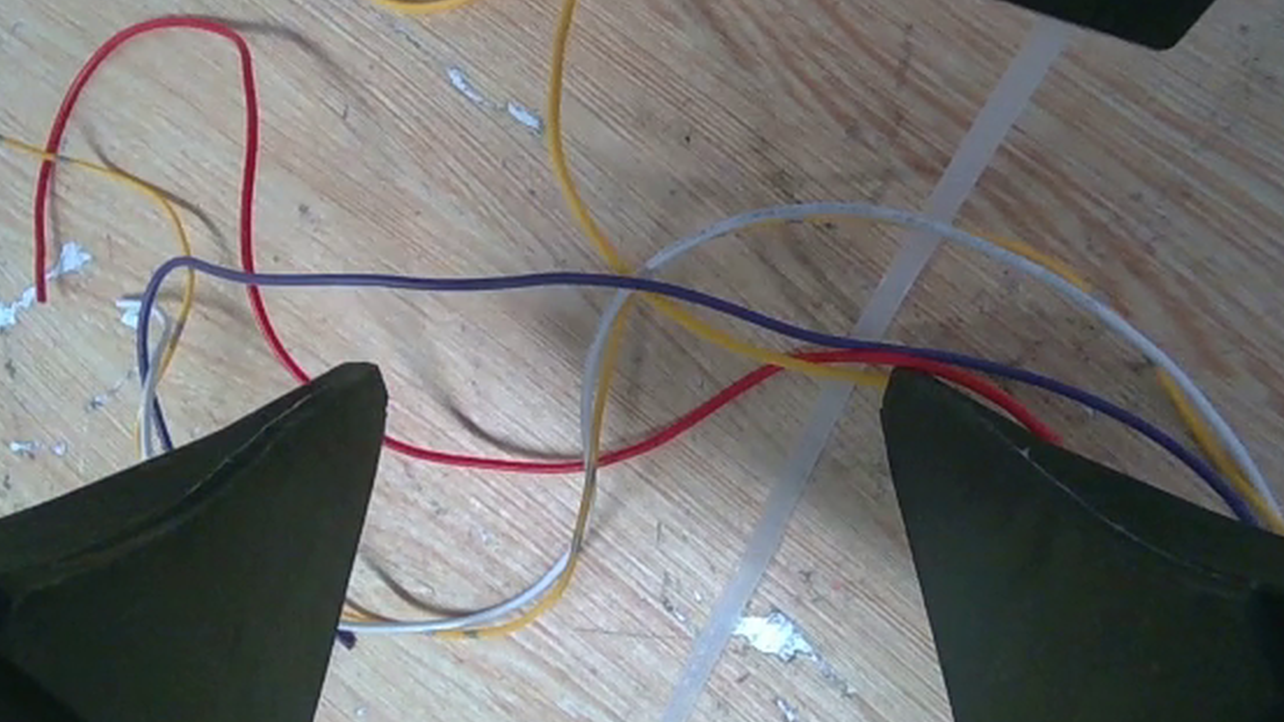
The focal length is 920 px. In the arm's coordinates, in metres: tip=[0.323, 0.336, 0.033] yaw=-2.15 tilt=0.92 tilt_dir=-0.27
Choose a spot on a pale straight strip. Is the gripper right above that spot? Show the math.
Pale straight strip: pixel (971, 159)
Going straight down, the gripper lands at: (671, 376)
Gap right in the image ~ 0.052 m
Gap up in the image ~ 0.038 m
Image right, in the arm's axes = (cos(yaw), sin(yaw)) = (cos(-2.15), sin(-2.15)) = (-0.547, -0.837)
Image up, in the arm's axes = (-sin(yaw), cos(yaw)) = (0.837, -0.547)
Move = gap right * image right + gap up * image up = 0.052 * (-0.547, -0.837) + 0.038 * (0.837, -0.547) = (0.003, -0.064) m
New position = tip + move = (0.323, 0.336) + (0.003, -0.064) = (0.326, 0.272) m
Length of the move = sqrt(0.003**2 + (-0.064)**2) = 0.064 m
Lined up (within 0.02 m)? 0.064 >= 0.02, so no
